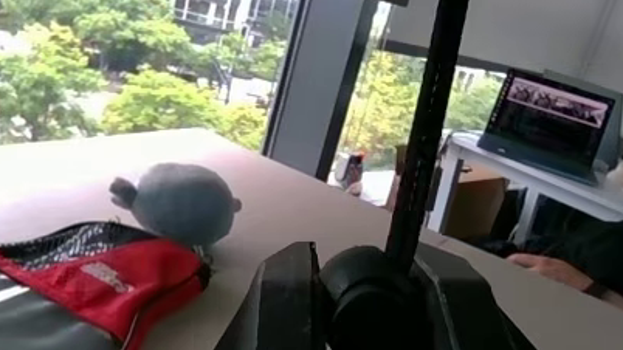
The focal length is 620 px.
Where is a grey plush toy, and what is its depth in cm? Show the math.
Location: (180, 199)
Edge pixels: (139, 180), (232, 226)
Apparent span = sqrt((232 - 139)**2 + (226 - 180)**2) = 104 px
Physical span ~ 8.3 cm
Depth = focal length * physical span / apparent span = 620 * 8.3 / 104 = 49.5 cm
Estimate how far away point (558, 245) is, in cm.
101.2
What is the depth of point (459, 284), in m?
0.080
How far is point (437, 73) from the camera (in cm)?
8.9
